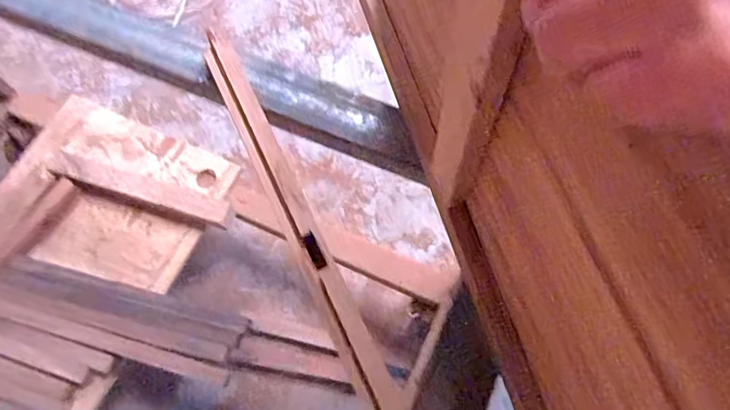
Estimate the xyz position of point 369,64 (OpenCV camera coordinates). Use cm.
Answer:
(1.2, -37.7, 137.6)

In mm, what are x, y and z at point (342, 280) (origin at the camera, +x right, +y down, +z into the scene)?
(-55, 181, 1235)

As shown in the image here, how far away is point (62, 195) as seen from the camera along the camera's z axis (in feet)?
3.349

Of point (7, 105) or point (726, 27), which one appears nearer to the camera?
point (726, 27)

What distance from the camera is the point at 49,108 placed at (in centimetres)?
133.2

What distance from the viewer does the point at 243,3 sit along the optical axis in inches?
56.59

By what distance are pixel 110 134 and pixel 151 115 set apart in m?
0.211

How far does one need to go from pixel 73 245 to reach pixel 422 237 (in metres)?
0.724

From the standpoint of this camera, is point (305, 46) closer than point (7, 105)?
No

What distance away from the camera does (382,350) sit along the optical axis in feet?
3.697

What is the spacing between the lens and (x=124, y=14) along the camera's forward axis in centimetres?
148.0

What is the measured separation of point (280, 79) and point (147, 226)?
0.625 metres

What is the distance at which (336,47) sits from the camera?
54.47 inches

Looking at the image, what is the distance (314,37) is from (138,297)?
2.617 ft

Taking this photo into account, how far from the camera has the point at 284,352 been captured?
1.083 meters

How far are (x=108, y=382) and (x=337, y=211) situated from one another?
581 mm

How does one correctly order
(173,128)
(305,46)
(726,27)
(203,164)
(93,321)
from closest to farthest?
(726,27) < (93,321) < (203,164) < (173,128) < (305,46)

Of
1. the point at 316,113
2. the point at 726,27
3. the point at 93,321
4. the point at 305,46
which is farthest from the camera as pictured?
the point at 305,46

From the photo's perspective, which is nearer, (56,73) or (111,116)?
(111,116)

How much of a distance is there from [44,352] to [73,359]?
0.187 feet

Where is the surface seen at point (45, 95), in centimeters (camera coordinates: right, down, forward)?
(-82.4, -28.4, 132.9)

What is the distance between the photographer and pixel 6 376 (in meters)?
0.909

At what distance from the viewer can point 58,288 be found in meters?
0.964
